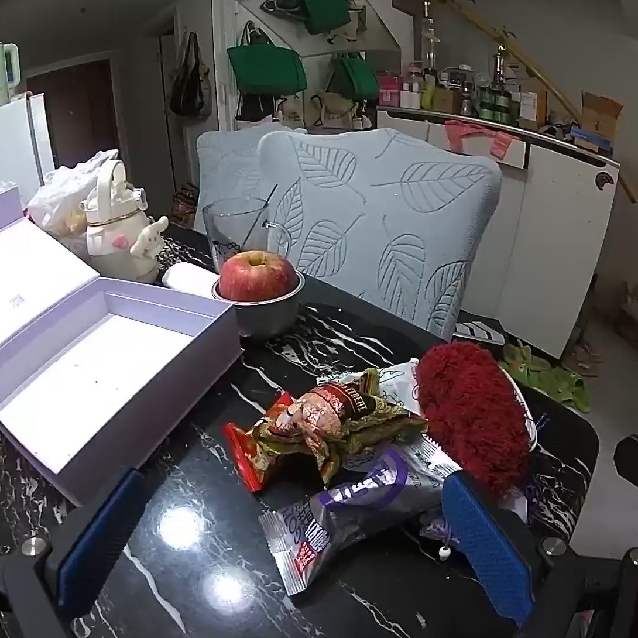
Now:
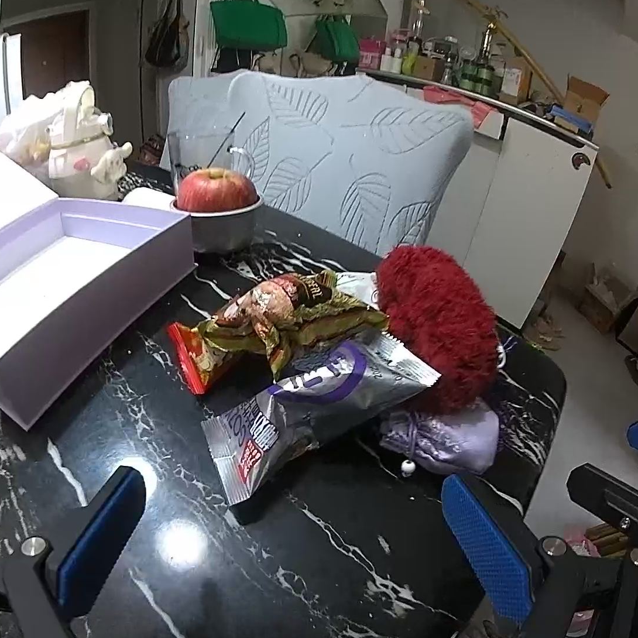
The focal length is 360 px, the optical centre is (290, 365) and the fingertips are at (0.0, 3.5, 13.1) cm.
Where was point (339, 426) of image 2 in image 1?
[384, 524]
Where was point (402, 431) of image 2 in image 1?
[440, 524]
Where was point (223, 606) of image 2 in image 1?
out of view
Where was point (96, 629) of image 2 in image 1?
out of view
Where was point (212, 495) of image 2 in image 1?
[271, 583]
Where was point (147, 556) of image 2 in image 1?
[214, 635]
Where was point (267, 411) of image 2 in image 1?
[320, 517]
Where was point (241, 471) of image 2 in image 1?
[297, 566]
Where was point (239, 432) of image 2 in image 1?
[294, 531]
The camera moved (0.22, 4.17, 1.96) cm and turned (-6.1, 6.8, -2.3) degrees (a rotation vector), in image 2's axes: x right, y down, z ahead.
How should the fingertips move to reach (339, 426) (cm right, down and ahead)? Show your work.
Same point in image 1: (384, 524)
Lens distortion: too large to triangulate
Estimated depth ≈ 18.6 cm
Right of the camera = (x - centre x) * depth / focal length = (339 - 290) * 18.6 / 360 = 2.5 cm
Down from the camera = (y - centre y) * depth / focal length = (426 - 365) * 18.6 / 360 = 3.2 cm
From the fingertips = (right, down, depth) - fingertips = (2.5, 3.2, 18.6) - (0.0, 3.5, 13.1) = (2.5, -0.3, 5.5) cm
Is that point where the fingertips would close? no
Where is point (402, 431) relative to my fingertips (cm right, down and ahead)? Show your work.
Same point in image 1: (440, 524)
Lens distortion: too large to triangulate
Estimated depth ≈ 18.6 cm
Right of the camera ≈ 6.1 cm
Down from the camera ≈ 3.6 cm
From the fingertips = (right, down, depth) - fingertips = (6.1, 3.6, 18.6) - (0.0, 3.5, 13.1) = (6.1, 0.1, 5.5) cm
Is that point where the fingertips would close? no
